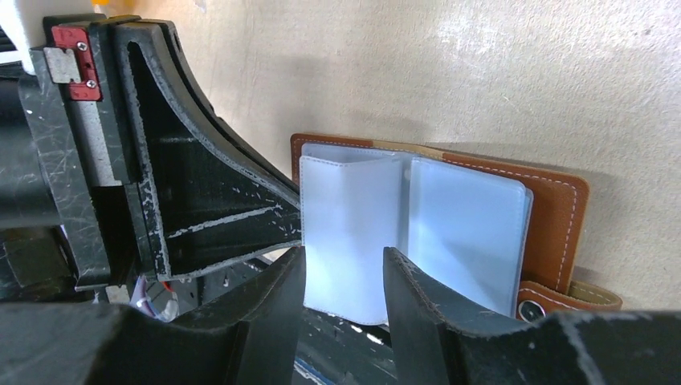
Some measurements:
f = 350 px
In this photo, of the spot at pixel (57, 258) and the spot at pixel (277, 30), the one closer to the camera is the spot at pixel (277, 30).
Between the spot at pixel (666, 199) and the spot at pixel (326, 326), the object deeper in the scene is the spot at pixel (326, 326).
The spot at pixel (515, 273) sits 0.134 m from the camera.
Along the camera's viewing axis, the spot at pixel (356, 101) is 0.187 m out.
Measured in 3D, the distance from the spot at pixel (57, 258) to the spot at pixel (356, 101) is 0.289 m.
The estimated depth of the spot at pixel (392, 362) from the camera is 0.216 m.
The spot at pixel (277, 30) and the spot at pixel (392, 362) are 0.215 m apart.
